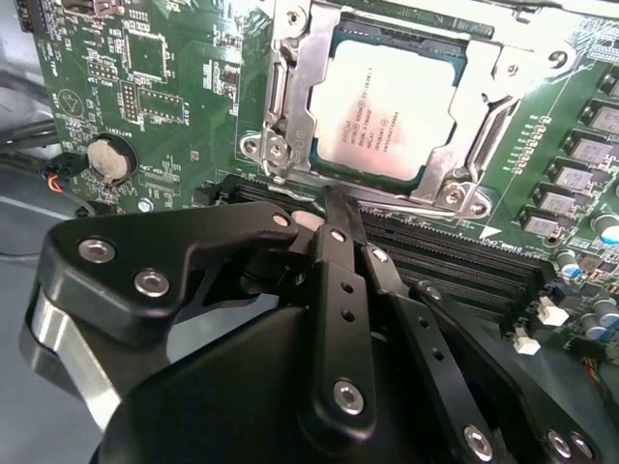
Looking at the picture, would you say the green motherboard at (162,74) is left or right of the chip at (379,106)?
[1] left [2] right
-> 1
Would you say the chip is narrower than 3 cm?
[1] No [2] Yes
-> 1
